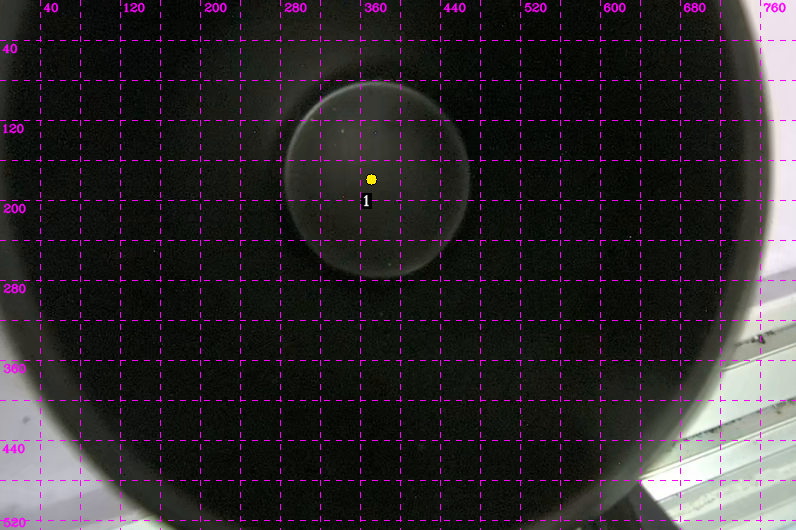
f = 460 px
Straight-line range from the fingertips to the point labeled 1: seventy-seven millimetres.
